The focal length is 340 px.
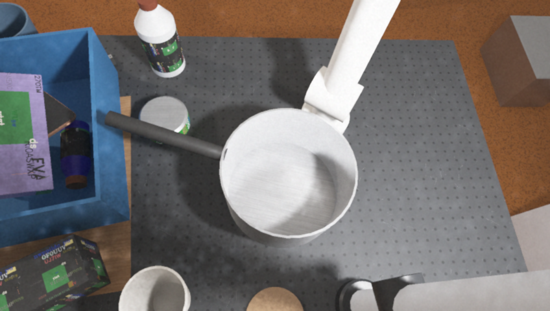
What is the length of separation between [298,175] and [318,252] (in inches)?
5.35

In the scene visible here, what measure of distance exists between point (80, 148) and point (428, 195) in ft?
1.980

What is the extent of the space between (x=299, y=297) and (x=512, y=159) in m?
1.418

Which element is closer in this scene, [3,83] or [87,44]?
[3,83]

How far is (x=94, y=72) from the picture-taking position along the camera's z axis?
52.0 cm

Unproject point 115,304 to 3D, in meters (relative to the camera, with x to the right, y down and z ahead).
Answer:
(-0.238, 0.223, 0.503)

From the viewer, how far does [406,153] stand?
639 mm

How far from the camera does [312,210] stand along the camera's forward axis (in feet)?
1.895

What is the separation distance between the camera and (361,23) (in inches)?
16.71

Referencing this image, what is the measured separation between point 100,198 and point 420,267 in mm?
500

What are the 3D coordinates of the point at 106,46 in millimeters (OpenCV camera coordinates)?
(-343, -223, 687)

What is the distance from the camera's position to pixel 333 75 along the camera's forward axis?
50.7 centimetres

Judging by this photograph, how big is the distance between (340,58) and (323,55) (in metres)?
0.252

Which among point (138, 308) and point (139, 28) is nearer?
point (138, 308)

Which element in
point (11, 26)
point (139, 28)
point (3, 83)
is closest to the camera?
point (3, 83)

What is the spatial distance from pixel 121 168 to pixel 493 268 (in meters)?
0.643

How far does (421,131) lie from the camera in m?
0.661

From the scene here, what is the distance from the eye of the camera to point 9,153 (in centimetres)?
43.6

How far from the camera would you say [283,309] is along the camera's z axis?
51.3cm

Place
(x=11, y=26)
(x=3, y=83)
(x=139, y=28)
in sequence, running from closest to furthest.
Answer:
(x=3, y=83)
(x=139, y=28)
(x=11, y=26)

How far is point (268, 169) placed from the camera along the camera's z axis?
1.975ft

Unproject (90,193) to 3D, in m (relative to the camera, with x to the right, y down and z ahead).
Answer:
(-0.307, 0.063, 0.562)
